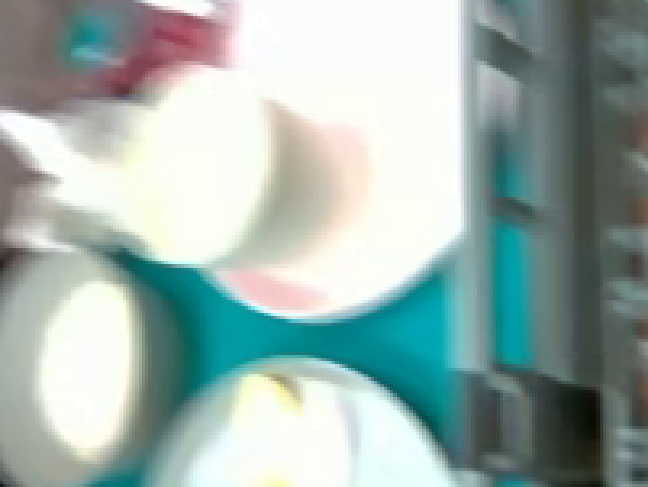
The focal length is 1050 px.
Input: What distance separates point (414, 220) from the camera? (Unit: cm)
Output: 44.9 centimetres
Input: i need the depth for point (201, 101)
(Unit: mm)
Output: 420 millimetres
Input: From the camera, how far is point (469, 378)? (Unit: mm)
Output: 306 millimetres
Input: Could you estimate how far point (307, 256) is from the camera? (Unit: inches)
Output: 17.6 inches
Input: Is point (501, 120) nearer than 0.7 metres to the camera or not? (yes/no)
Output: yes
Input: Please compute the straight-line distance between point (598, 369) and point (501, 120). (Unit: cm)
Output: 9.2 centimetres
